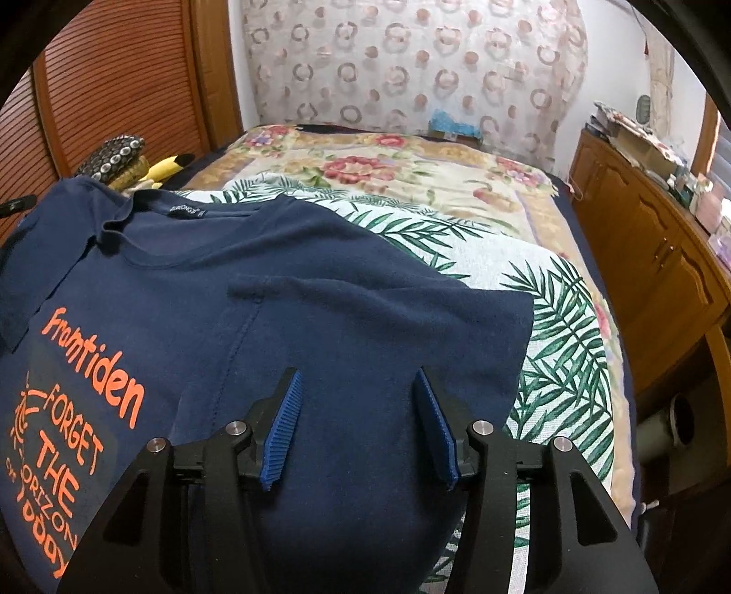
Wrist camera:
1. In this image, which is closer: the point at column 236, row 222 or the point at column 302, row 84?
The point at column 236, row 222.
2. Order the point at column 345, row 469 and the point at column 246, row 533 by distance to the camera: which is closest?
The point at column 246, row 533.
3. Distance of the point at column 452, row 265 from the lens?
0.175 m.
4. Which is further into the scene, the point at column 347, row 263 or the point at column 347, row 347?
The point at column 347, row 263.
